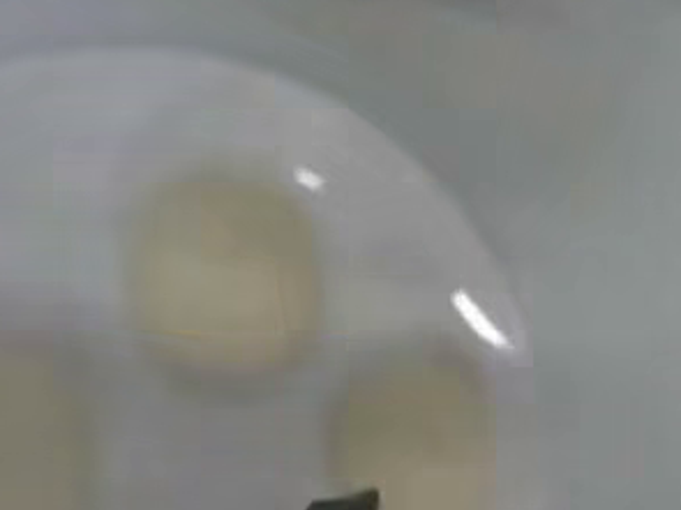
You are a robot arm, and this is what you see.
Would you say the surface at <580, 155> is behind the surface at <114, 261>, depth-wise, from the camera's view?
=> Yes
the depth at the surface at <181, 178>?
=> 0.329 m
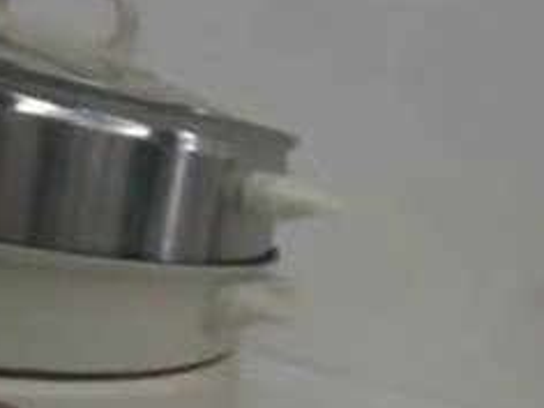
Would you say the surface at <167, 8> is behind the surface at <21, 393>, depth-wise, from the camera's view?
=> Yes
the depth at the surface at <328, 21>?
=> 0.759 m
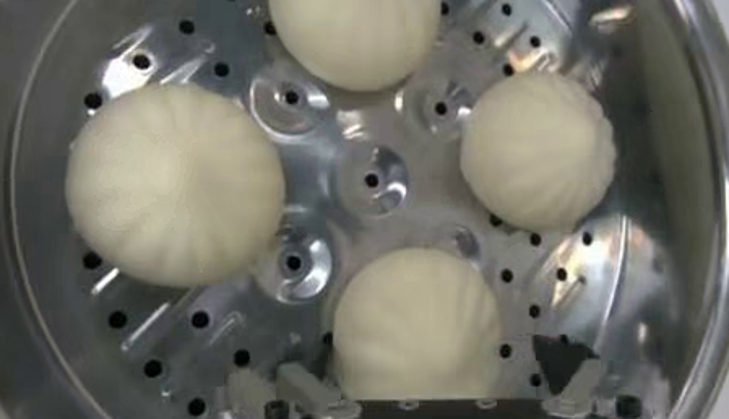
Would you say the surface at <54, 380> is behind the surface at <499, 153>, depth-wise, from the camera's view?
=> No
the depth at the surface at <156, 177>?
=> 0.183 m
